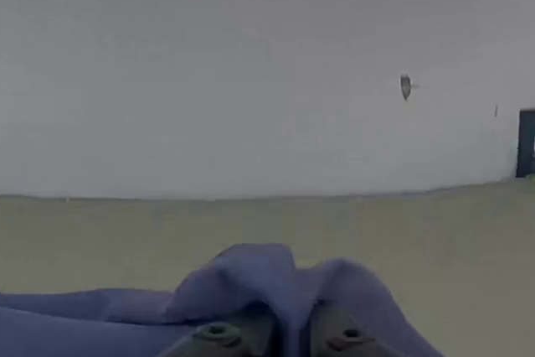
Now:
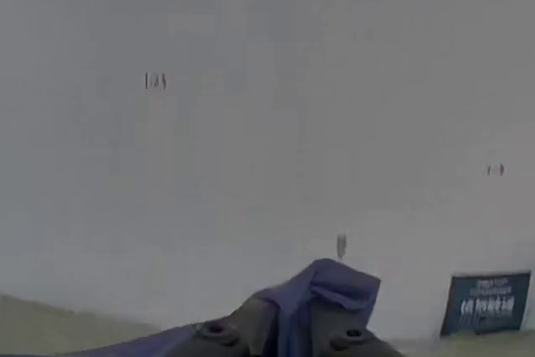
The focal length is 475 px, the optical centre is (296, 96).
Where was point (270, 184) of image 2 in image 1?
[327, 29]
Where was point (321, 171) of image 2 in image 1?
[377, 9]
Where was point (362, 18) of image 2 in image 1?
out of view
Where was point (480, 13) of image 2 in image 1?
out of view
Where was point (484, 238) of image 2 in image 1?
out of view
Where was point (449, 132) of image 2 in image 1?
out of view
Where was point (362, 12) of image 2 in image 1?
out of view
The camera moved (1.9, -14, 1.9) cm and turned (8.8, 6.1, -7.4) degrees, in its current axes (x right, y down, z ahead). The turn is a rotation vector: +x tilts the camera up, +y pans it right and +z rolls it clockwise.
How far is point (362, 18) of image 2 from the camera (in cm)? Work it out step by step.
Match in image 1: out of view, so can't triangulate
Depth by eye ≈ 77.0 cm
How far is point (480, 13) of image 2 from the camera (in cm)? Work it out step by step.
Match in image 1: out of view, so can't triangulate
Depth by eye ≈ 77.9 cm
